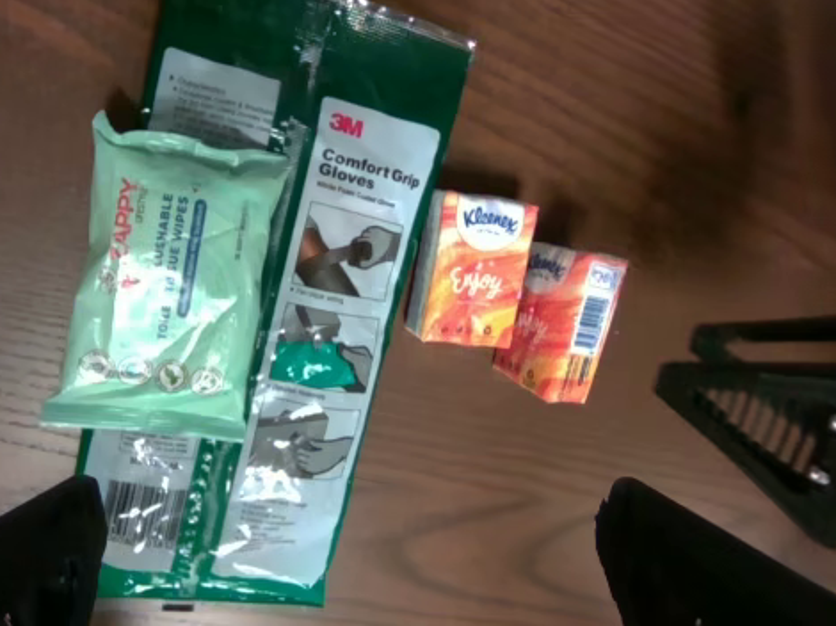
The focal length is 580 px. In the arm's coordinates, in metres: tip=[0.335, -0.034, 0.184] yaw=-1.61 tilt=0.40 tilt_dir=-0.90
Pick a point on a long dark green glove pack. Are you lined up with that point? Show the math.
Long dark green glove pack: pixel (297, 72)
Where the gripper would land: (232, 314)
Gap right in the image ~ 0.032 m
Gap up in the image ~ 0.102 m
Image right, in the arm's axes = (cos(yaw), sin(yaw)) = (cos(-1.61), sin(-1.61)) = (-0.039, -0.999)
Image up, in the arm's axes = (-sin(yaw), cos(yaw)) = (0.999, -0.039)
Move = gap right * image right + gap up * image up = 0.032 * (-0.039, -0.999) + 0.102 * (0.999, -0.039) = (0.101, -0.036) m
Target = tip + move = (0.335, -0.034) + (0.101, -0.036) = (0.436, -0.070) m
Distance to move = sqrt(0.101**2 + (-0.036)**2) = 0.107 m
Lined up (within 0.02 m)? 0.107 >= 0.02, so no
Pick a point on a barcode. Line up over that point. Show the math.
Barcode: pixel (143, 507)
Where the gripper would land: (232, 314)
Gap right in the image ~ -0.042 m
Gap up in the image ~ -0.096 m
Image right, in the arm's axes = (cos(yaw), sin(yaw)) = (cos(-1.61), sin(-1.61)) = (-0.039, -0.999)
Image up, in the arm's axes = (-sin(yaw), cos(yaw)) = (0.999, -0.039)
Move = gap right * image right + gap up * image up = -0.042 * (-0.039, -0.999) + (-0.096) * (0.999, -0.039) = (-0.094, 0.046) m
Target = tip + move = (0.335, -0.034) + (-0.094, 0.046) = (0.241, 0.012) m
Distance to move = sqrt((-0.094)**2 + 0.046**2) = 0.105 m
Already lined up (within 0.02 m)? 0.105 >= 0.02, so no
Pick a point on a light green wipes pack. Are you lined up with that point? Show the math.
Light green wipes pack: pixel (184, 196)
Where the gripper would land: (232, 314)
Gap right in the image ~ -0.018 m
Gap up in the image ~ 0.049 m
Image right, in the arm's axes = (cos(yaw), sin(yaw)) = (cos(-1.61), sin(-1.61)) = (-0.039, -0.999)
Image up, in the arm's axes = (-sin(yaw), cos(yaw)) = (0.999, -0.039)
Move = gap right * image right + gap up * image up = -0.018 * (-0.039, -0.999) + 0.049 * (0.999, -0.039) = (0.050, 0.016) m
Target = tip + move = (0.335, -0.034) + (0.050, 0.016) = (0.385, -0.018) m
Distance to move = sqrt(0.050**2 + 0.016**2) = 0.052 m
Lined up (within 0.02 m)? 0.052 >= 0.02, so no
